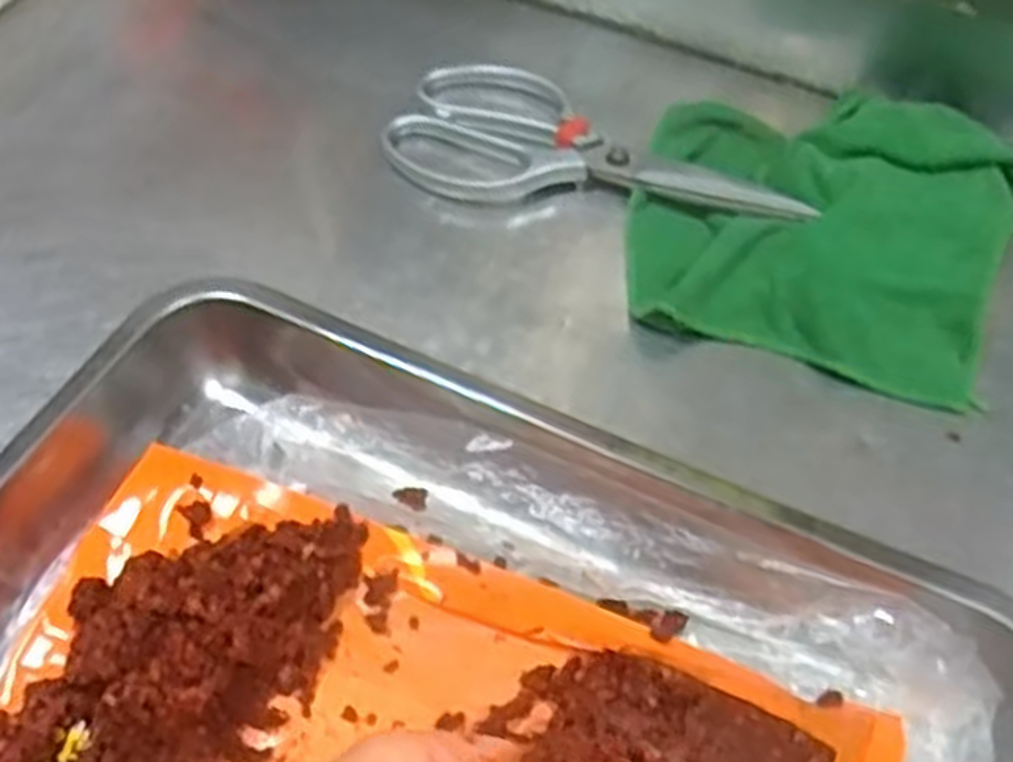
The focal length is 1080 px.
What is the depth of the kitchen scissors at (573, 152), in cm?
56.0
